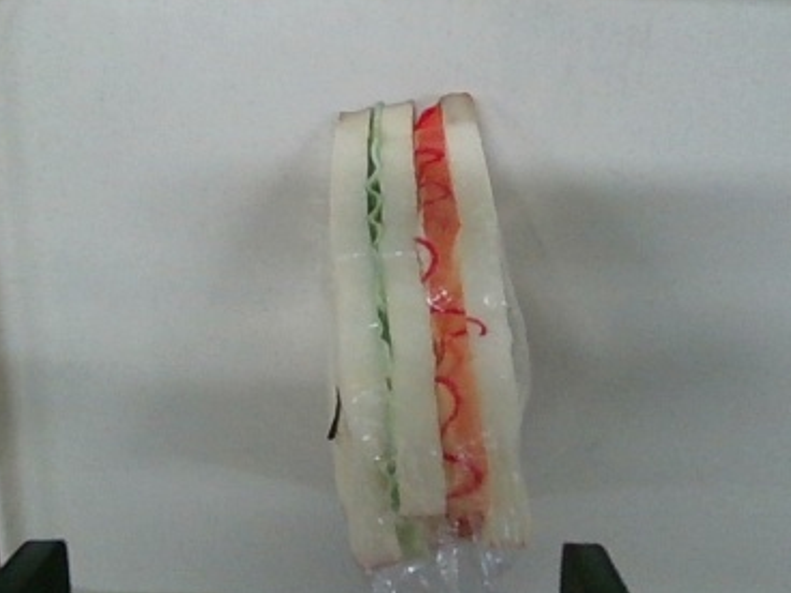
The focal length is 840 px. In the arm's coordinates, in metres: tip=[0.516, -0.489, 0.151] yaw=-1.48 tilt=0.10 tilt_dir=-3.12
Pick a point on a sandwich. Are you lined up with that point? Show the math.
Sandwich: at (422, 344)
Where the gripper would land: (340, 410)
Error right in the image ≈ 0.023 m
Error up in the image ≈ 0.016 m
Image right, in the arm's axes = (cos(yaw), sin(yaw)) = (cos(-1.48), sin(-1.48)) = (0.091, -0.996)
Image up, in the arm's axes = (-sin(yaw), cos(yaw)) = (0.996, 0.091)
Move = error right × image right + error up × image up = 0.023 × (0.091, -0.996) + 0.016 × (0.996, 0.091) = (0.018, -0.021) m
New position = tip + move = (0.516, -0.489) + (0.018, -0.021) = (0.534, -0.510) m
Distance to move = √(0.018² + (-0.021)²) = 0.028 m
Lined up (within 0.02 m)? 0.028 ≥ 0.02, so no
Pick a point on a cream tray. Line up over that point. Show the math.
Cream tray: at (121, 190)
Where the gripper would land: (340, 410)
Error right in the image ≈ -0.080 m
Error up in the image ≈ 0.049 m
Image right, in the arm's axes = (cos(yaw), sin(yaw)) = (cos(-1.48), sin(-1.48)) = (0.091, -0.996)
Image up, in the arm's axes = (-sin(yaw), cos(yaw)) = (0.996, 0.091)
Move = error right × image right + error up × image up = -0.080 × (0.091, -0.996) + 0.049 × (0.996, 0.091) = (0.042, 0.084) m
New position = tip + move = (0.516, -0.489) + (0.042, 0.084) = (0.558, -0.405) m
Distance to move = √(0.042² + 0.084²) = 0.094 m
Lined up to begin with (within 0.02 m)? 0.094 ≥ 0.02, so no
